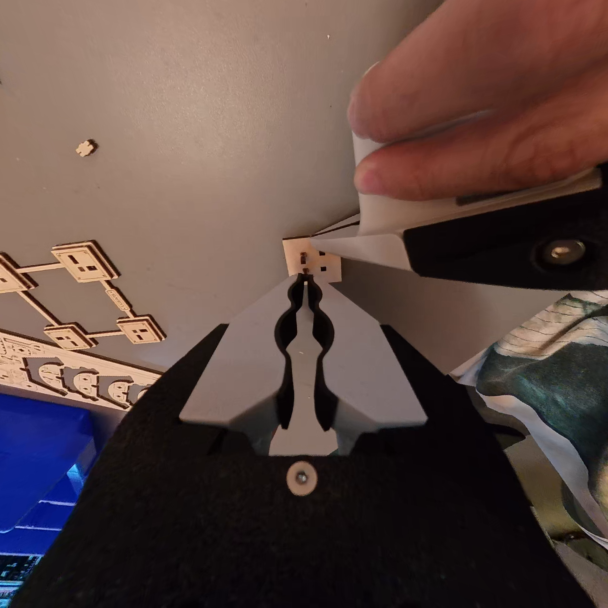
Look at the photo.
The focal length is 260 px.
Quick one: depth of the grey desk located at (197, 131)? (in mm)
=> The range from the camera to the grey desk located at (197, 131) is 111 millimetres.
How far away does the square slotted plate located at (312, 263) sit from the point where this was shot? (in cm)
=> Along the camera's viewing axis, the square slotted plate located at (312, 263) is 15.1 centimetres out.
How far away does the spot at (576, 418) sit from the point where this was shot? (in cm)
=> The z-distance from the camera to the spot at (576, 418) is 21.3 centimetres.
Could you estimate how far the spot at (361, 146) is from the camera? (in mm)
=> The spot at (361, 146) has a depth from the camera of 82 millimetres.
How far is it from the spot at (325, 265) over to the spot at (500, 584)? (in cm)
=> The segment joining the spot at (325, 265) and the spot at (500, 584) has a length of 13.2 centimetres.
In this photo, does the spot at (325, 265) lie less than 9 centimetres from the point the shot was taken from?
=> Nope
